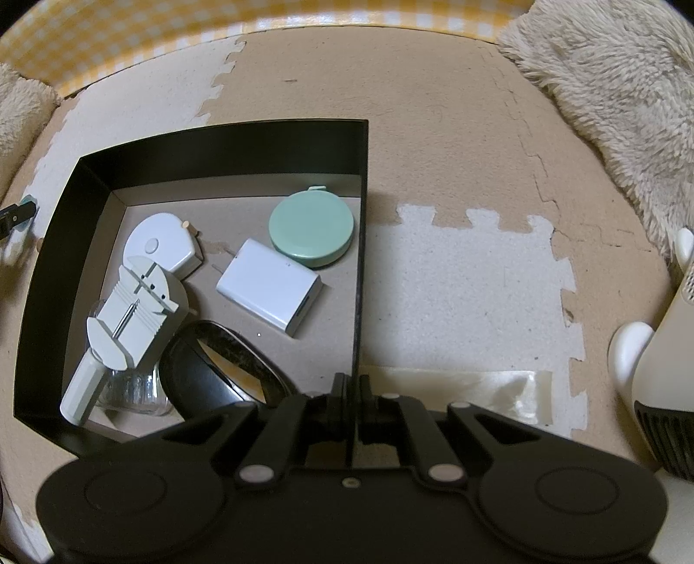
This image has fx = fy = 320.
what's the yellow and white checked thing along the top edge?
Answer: It looks like a strip of gingham-patterned fabric or covering.
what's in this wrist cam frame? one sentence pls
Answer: A gripper is positioned at the edge of an open black box holding several small items, on a foam puzzle-mat floor with fluffy fabric nearby.
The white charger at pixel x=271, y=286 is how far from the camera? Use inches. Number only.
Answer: 6.3
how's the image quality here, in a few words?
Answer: Evenly lit, mostly sharp, wide-angle distortion.
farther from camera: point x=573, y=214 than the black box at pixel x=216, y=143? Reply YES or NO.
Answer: YES
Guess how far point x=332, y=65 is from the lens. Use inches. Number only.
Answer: 9.9
